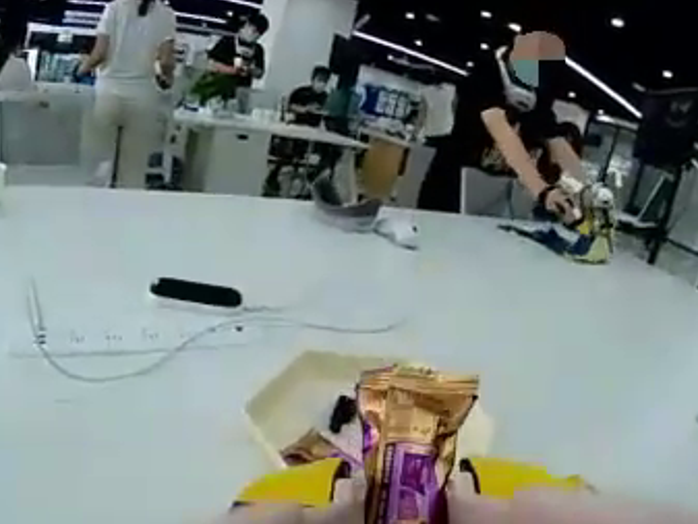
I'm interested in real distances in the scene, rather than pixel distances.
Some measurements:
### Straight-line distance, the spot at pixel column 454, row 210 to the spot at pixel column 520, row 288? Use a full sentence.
From the spot at pixel column 454, row 210 to the spot at pixel column 520, row 288 it is 0.74 metres.

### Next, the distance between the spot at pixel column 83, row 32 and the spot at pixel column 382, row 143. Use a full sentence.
The distance separating the spot at pixel column 83, row 32 and the spot at pixel column 382, row 143 is roughly 4.47 metres.

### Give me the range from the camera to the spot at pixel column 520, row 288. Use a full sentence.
The range from the camera to the spot at pixel column 520, row 288 is 0.84 metres.

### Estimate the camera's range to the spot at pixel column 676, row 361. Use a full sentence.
The picture puts the spot at pixel column 676, row 361 at a depth of 0.64 metres.

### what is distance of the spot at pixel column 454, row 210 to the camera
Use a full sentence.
From the viewpoint of this photo, the spot at pixel column 454, row 210 is 1.54 metres away.

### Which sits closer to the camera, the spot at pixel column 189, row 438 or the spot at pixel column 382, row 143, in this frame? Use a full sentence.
Checking the spot at pixel column 189, row 438 against the spot at pixel column 382, row 143, the one with less depth is the spot at pixel column 189, row 438.

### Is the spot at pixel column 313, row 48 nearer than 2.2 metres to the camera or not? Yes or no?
no

